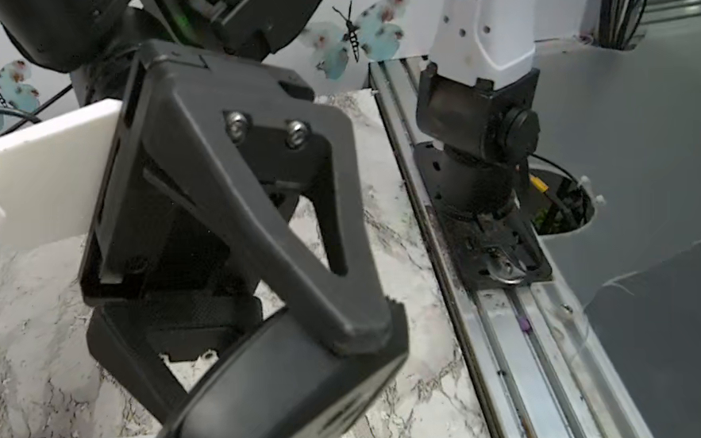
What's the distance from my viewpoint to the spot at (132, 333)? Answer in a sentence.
The spot at (132, 333) lies at roughly 17.5 cm from the camera.

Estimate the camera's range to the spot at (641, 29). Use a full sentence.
The camera's distance to the spot at (641, 29) comes out to 80.9 cm.

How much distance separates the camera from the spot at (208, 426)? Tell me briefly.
The spot at (208, 426) sits 10.2 cm from the camera.

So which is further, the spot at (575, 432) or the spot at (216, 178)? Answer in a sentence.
As for the spot at (575, 432) and the spot at (216, 178), the farther away is the spot at (575, 432).

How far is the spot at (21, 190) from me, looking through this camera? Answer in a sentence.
The spot at (21, 190) lies at roughly 14.2 cm from the camera.

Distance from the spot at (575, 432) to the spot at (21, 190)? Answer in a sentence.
The spot at (21, 190) and the spot at (575, 432) are 40.6 cm apart.

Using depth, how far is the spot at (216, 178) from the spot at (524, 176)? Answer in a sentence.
As the crow flies, the spot at (216, 178) to the spot at (524, 176) is 46.9 cm.

